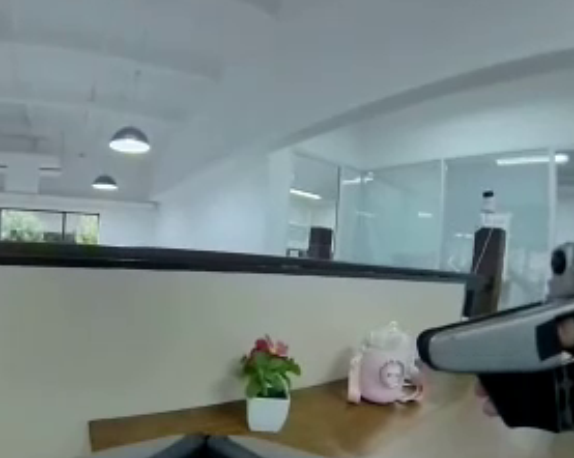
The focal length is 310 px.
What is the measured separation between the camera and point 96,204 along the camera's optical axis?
15.709 ft

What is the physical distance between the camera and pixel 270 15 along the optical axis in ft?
10.73

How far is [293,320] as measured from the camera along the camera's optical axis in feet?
2.08

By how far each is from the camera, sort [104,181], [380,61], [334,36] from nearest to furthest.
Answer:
[380,61] < [334,36] < [104,181]

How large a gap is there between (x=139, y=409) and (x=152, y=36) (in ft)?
13.25

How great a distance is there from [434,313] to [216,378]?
0.82 meters

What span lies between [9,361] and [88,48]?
4209mm

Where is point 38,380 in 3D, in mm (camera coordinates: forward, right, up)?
(322, -355, -216)

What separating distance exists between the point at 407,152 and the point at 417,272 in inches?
140.26

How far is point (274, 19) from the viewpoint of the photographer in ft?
10.94

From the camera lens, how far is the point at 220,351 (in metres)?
0.52

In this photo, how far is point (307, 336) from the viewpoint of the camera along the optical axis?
0.66m

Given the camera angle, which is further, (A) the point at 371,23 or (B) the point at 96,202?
(B) the point at 96,202

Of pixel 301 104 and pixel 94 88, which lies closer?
pixel 301 104

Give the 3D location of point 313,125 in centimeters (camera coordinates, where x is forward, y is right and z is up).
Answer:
(298.2, 26.7, 96.2)

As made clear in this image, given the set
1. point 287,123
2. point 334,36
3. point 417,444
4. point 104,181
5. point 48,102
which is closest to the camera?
point 417,444

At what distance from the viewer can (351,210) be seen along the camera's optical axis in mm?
4598

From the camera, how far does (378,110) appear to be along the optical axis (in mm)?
2639

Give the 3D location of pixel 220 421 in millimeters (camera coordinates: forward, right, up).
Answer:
(452, -98, -323)

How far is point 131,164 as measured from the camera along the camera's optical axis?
5.17m

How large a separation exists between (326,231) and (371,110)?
106.6cm

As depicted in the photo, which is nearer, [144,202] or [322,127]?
[322,127]

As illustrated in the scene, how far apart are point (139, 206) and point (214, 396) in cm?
524.2
